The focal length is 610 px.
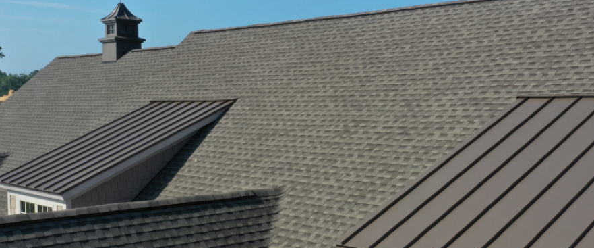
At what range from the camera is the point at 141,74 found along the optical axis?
2018 centimetres

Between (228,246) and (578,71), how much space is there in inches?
259

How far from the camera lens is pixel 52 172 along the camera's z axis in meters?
13.0

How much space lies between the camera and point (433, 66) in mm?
12347

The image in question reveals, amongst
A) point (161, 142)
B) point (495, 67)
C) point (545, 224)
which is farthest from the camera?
point (161, 142)

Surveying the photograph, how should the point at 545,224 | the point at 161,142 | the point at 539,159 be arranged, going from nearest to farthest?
1. the point at 545,224
2. the point at 539,159
3. the point at 161,142

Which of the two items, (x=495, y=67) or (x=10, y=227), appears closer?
(x=10, y=227)

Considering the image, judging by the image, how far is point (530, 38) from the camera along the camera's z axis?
38.7 ft

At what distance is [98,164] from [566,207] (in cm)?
927

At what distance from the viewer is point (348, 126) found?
11971mm

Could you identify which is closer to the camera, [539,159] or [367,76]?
[539,159]

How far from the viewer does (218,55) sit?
1773cm

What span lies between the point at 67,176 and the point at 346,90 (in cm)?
602

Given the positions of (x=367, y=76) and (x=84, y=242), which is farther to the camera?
(x=367, y=76)

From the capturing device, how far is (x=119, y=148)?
13.6m

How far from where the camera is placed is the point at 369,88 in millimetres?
12800

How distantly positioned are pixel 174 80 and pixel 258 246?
8.52m

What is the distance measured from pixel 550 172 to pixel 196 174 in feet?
24.4

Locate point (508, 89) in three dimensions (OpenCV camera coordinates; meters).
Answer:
(3.73, -0.61, 10.73)

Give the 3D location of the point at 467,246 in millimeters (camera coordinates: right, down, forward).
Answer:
(1885, 1356, 6756)

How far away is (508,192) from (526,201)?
0.34 metres

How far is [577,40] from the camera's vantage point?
36.5ft

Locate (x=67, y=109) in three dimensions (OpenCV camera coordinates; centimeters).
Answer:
(-779, -48, 2089)
